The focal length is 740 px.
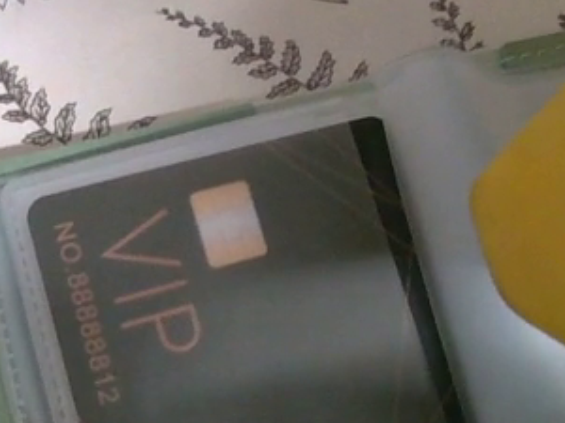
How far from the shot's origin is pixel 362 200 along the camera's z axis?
0.107 meters

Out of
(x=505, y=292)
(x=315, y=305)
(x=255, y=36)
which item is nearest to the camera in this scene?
(x=505, y=292)

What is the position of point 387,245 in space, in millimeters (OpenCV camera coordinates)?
(14, 5, 106)

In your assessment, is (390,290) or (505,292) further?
(390,290)

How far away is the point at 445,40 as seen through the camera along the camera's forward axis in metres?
0.129

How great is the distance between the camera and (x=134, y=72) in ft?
0.387

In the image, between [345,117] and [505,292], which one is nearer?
[505,292]

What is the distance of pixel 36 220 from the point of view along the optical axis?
9.6cm

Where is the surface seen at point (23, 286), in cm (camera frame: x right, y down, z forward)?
(-3.5, 1.0, 9.5)

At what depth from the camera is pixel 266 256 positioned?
0.102 metres

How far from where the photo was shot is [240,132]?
10.5cm

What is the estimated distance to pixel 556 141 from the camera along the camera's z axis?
0.211ft

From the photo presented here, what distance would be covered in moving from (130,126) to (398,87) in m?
0.041

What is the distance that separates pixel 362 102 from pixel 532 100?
25 mm

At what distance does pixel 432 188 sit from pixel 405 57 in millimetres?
30

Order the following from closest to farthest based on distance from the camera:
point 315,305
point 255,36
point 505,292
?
point 505,292 → point 315,305 → point 255,36

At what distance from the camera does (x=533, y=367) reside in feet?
0.334

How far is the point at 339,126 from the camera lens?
0.108 m

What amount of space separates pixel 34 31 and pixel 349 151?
0.055m

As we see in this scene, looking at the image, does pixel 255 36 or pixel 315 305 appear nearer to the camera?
pixel 315 305

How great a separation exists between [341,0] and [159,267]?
0.191ft

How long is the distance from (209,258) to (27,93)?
0.042m

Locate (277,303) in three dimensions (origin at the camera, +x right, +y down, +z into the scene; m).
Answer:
(-0.001, 0.013, 0.101)
